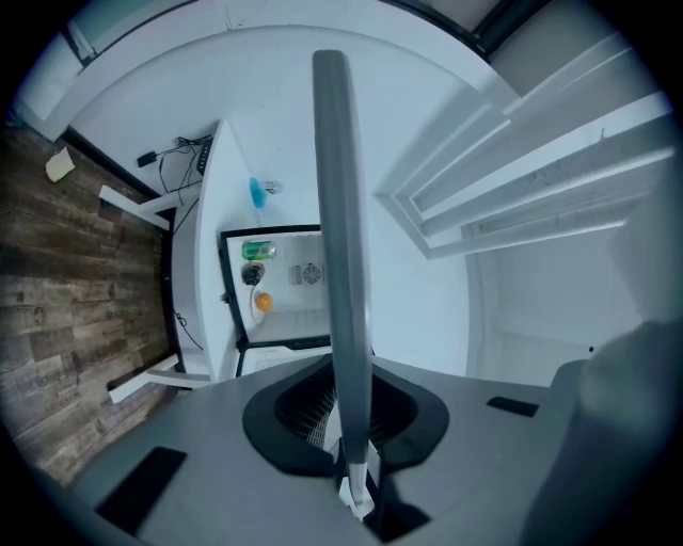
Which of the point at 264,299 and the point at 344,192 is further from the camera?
the point at 264,299

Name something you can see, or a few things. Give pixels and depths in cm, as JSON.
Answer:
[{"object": "fridge", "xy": [283, 287], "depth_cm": 68.7}, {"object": "shelf", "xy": [299, 303], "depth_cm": 71.8}]

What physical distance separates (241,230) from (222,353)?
14.78 inches

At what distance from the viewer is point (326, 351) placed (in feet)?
1.657

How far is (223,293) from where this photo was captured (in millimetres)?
447

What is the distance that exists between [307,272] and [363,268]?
2.196 ft

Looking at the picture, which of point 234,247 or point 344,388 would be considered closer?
point 344,388

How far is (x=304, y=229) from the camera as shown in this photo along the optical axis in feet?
1.552

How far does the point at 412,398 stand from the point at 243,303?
600 millimetres

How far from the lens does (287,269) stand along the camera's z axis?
0.678m

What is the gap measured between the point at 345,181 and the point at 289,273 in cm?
67.8

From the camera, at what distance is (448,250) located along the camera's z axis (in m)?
0.962

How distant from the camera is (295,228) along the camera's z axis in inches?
18.47

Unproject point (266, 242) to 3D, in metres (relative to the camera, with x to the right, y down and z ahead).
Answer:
(-0.265, -0.107, 0.525)

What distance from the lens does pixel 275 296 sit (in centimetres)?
68.6

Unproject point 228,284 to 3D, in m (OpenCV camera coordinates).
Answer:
(-0.366, 0.035, 0.457)

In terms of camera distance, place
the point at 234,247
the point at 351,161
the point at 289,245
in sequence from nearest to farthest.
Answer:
the point at 351,161, the point at 234,247, the point at 289,245

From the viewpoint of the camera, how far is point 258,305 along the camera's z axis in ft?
1.960
